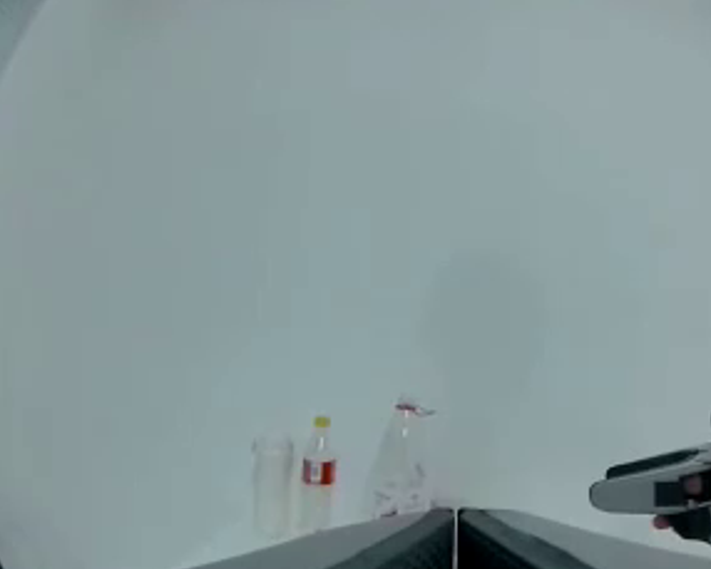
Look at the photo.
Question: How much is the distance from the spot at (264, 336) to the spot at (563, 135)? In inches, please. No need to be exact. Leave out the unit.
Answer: 32

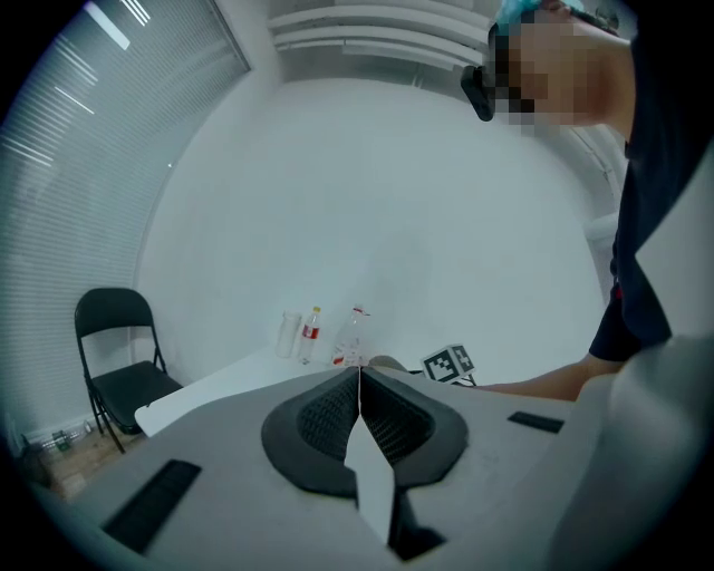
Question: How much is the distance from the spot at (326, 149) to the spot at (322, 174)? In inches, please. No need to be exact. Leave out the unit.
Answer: 7

